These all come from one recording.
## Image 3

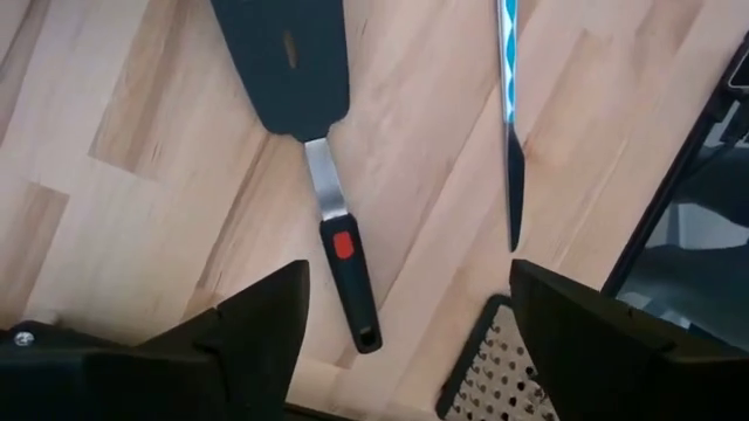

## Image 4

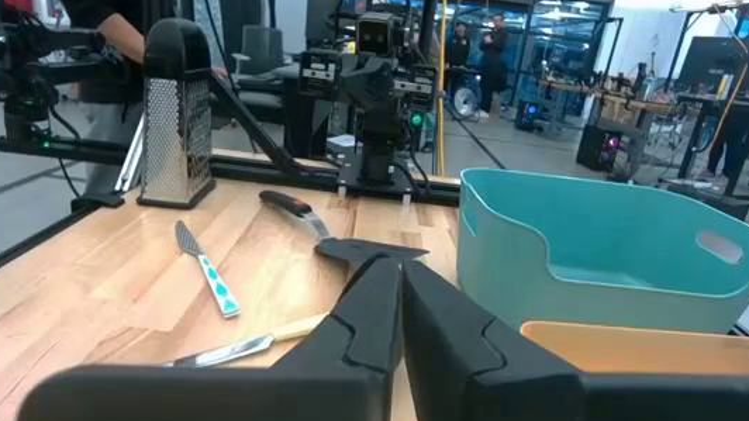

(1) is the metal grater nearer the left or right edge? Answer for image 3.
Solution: Right
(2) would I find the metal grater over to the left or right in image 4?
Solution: Left
